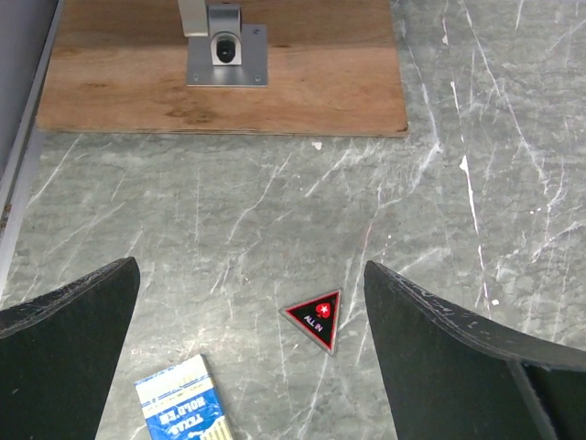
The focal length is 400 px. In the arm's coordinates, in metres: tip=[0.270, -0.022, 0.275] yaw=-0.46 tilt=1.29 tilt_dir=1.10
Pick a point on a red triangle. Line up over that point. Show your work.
Red triangle: at (313, 315)
Spot straight below the gripper: (244, 344)
Gap right in the picture: about 0.068 m
Gap up in the picture: about 0.028 m
Picture right, in the arm's axes = (cos(yaw), sin(yaw)) = (cos(-0.46), sin(-0.46)) = (0.896, -0.444)
Picture up, in the arm's axes = (-sin(yaw), cos(yaw)) = (0.444, 0.896)
Move = gap right * picture right + gap up * picture up = 0.068 * (0.896, -0.444) + 0.028 * (0.444, 0.896) = (0.073, -0.005) m
Goal = tip + move = (0.270, -0.022) + (0.073, -0.005) = (0.343, -0.027) m
Distance to move = sqrt(0.073^2 + (-0.005)^2) = 0.073 m
Lined up to begin with (within 0.02 m)? 0.073 >= 0.02, so no
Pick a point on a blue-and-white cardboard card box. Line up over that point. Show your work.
Blue-and-white cardboard card box: at (184, 414)
Spot straight below the gripper: (244, 344)
Gap right in the picture: about -0.052 m
Gap up in the picture: about -0.062 m
Picture right, in the arm's axes = (cos(yaw), sin(yaw)) = (cos(-0.46), sin(-0.46)) = (0.896, -0.444)
Picture up, in the arm's axes = (-sin(yaw), cos(yaw)) = (0.444, 0.896)
Move = gap right * picture right + gap up * picture up = -0.052 * (0.896, -0.444) + (-0.062) * (0.444, 0.896) = (-0.074, -0.032) m
Goal = tip + move = (0.270, -0.022) + (-0.074, -0.032) = (0.196, -0.054) m
Distance to move = sqrt((-0.074)^2 + (-0.032)^2) = 0.081 m
Lined up to begin with (within 0.02 m)? 0.081 >= 0.02, so no
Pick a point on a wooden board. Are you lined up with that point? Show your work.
Wooden board: at (116, 91)
Spot straight below the gripper: (244, 344)
Gap right in the picture: about -0.165 m
Gap up in the picture: about 0.288 m
Picture right, in the arm's axes = (cos(yaw), sin(yaw)) = (cos(-0.46), sin(-0.46)) = (0.896, -0.444)
Picture up, in the arm's axes = (-sin(yaw), cos(yaw)) = (0.444, 0.896)
Move = gap right * picture right + gap up * picture up = -0.165 * (0.896, -0.444) + 0.288 * (0.444, 0.896) = (-0.020, 0.331) m
Goal = tip + move = (0.270, -0.022) + (-0.020, 0.331) = (0.250, 0.309) m
Distance to move = sqrt((-0.020)^2 + 0.331^2) = 0.332 m
Lined up (within 0.02 m)? 0.332 >= 0.02, so no
